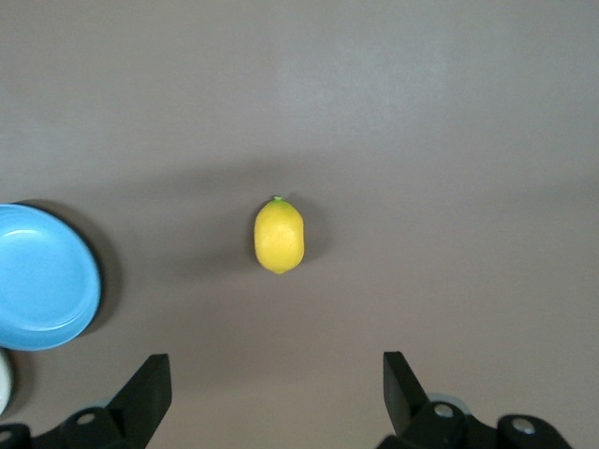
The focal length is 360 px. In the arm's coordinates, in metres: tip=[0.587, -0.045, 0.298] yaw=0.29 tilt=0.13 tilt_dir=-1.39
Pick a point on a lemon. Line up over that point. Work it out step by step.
Lemon: pixel (279, 224)
Spot straight below the gripper: (292, 224)
Offset right in the image ≈ -0.015 m
Offset up in the image ≈ 0.000 m
Image right, in the arm's axes = (cos(yaw), sin(yaw)) = (cos(0.29), sin(0.29)) = (0.958, 0.286)
Image up, in the arm's axes = (-sin(yaw), cos(yaw)) = (-0.286, 0.958)
Move = offset right · image right + offset up · image up = -0.015 · (0.958, 0.286) + 0.000 · (-0.286, 0.958) = (-0.014, -0.004) m
Target = tip + move = (0.587, -0.045) + (-0.014, -0.004) = (0.573, -0.049) m
Length of the move = √((-0.014)² + (-0.004)²) = 0.015 m
Already lined up (within 0.02 m)? 0.015 < 0.02, so yes
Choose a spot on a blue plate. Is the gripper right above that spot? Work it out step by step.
Blue plate: pixel (51, 285)
Spot straight below the gripper: (292, 224)
Offset right in the image ≈ -0.321 m
Offset up in the image ≈ -0.090 m
Image right, in the arm's axes = (cos(yaw), sin(yaw)) = (cos(0.29), sin(0.29)) = (0.958, 0.286)
Image up, in the arm's axes = (-sin(yaw), cos(yaw)) = (-0.286, 0.958)
Move = offset right · image right + offset up · image up = -0.321 · (0.958, 0.286) + (-0.090) · (-0.286, 0.958) = (-0.282, -0.178) m
Target = tip + move = (0.587, -0.045) + (-0.282, -0.178) = (0.305, -0.223) m
Length of the move = √((-0.282)² + (-0.178)²) = 0.333 m
Lined up (within 0.02 m)? 0.333 ≥ 0.02, so no
